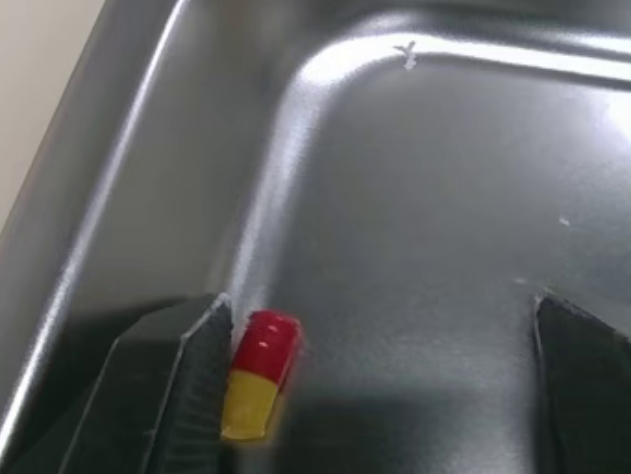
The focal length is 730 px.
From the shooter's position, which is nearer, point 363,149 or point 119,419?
point 119,419

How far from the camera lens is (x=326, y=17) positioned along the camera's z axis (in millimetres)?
121

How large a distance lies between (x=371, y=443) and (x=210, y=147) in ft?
0.155

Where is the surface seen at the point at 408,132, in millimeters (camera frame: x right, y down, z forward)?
(15, -17, 117)

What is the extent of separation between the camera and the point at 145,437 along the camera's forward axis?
0.232ft

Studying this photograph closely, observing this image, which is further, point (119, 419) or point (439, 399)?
point (439, 399)

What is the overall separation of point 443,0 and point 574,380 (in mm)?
65

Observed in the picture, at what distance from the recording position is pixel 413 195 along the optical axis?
0.113 meters

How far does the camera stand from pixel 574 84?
118 mm

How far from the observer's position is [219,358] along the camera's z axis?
0.325 feet

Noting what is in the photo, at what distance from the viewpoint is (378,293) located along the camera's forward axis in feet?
0.347

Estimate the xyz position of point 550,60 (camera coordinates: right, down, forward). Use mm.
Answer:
(39, -29, 120)

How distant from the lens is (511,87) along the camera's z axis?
0.119 m

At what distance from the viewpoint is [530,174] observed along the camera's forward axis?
0.112m

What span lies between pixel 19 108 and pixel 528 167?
0.084 m

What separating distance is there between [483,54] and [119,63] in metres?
0.060

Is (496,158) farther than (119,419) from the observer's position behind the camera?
Yes

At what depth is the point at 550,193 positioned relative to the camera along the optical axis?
0.110 m

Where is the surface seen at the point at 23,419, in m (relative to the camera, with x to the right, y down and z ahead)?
(-0.032, 0.020, 0.078)

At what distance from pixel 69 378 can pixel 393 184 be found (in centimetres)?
5.6
